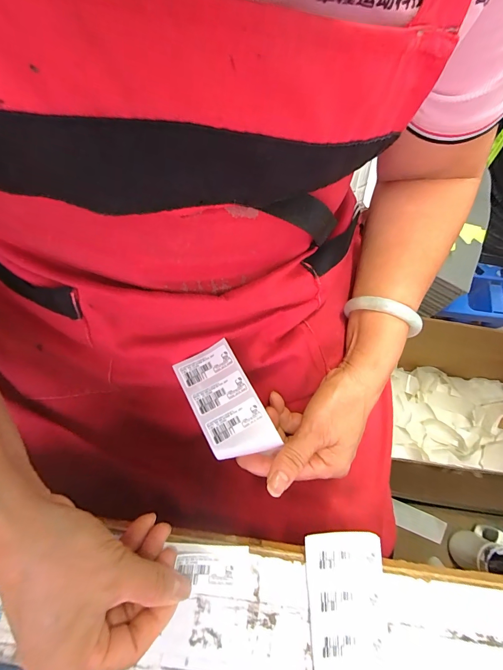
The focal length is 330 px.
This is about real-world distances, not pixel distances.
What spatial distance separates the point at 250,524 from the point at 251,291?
26.0 cm

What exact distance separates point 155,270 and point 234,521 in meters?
0.286

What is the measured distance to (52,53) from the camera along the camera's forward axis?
125mm

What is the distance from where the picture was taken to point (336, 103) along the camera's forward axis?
16.4cm

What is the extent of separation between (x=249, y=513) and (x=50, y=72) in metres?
0.382

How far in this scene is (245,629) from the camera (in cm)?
23.4

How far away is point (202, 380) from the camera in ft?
0.903

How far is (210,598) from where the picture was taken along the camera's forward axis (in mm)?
240

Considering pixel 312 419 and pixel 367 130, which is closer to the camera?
pixel 367 130

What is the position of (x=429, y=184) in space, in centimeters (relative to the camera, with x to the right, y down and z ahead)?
(16.0, -13.6, 29.5)

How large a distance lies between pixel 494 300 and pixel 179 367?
1.079m

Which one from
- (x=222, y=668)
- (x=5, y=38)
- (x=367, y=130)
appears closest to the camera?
(x=5, y=38)

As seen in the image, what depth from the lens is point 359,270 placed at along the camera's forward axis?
321mm

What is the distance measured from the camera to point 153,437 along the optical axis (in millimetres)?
352

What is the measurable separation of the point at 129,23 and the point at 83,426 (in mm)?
324

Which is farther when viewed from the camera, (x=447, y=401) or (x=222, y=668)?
(x=447, y=401)

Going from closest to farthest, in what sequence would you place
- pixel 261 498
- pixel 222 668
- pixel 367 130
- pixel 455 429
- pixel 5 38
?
1. pixel 5 38
2. pixel 367 130
3. pixel 222 668
4. pixel 261 498
5. pixel 455 429

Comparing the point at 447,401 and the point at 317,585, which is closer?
the point at 317,585

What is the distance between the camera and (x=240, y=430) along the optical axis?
0.261 metres

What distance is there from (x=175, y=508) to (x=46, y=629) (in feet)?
0.673

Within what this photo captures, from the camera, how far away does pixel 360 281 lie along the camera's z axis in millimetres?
315

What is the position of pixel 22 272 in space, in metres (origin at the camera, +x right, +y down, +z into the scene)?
(-0.172, -0.047, 0.245)

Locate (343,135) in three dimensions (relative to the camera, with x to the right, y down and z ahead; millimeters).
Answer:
(51, -110, 181)
